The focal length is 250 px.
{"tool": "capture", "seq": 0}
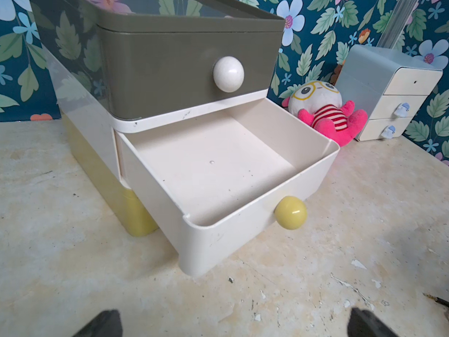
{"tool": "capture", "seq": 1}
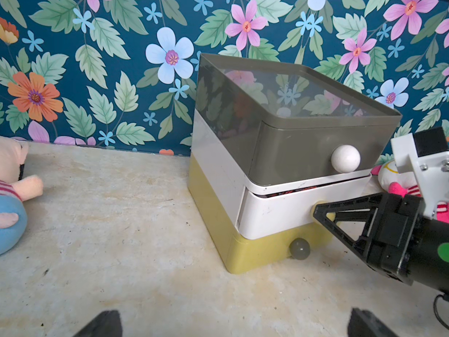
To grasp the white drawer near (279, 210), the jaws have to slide right.
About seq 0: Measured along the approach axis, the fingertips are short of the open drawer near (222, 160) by 22cm.
